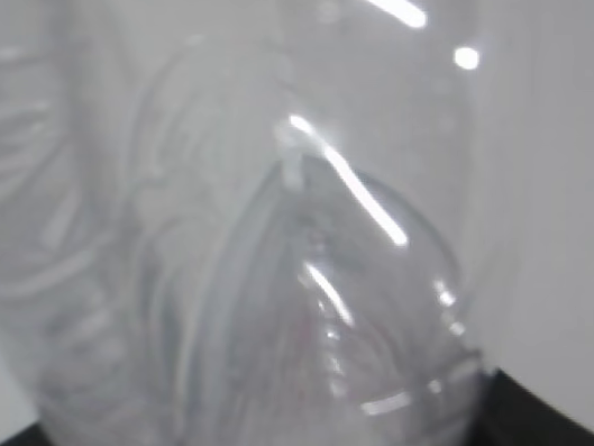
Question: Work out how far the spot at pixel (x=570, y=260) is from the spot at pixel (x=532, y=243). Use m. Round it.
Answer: 0.02

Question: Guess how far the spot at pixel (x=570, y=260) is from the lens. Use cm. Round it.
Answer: 29

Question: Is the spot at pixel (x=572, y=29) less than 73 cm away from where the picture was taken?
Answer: yes

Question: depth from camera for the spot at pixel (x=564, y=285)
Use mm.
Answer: 293

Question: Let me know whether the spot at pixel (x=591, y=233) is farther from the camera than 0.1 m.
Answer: yes

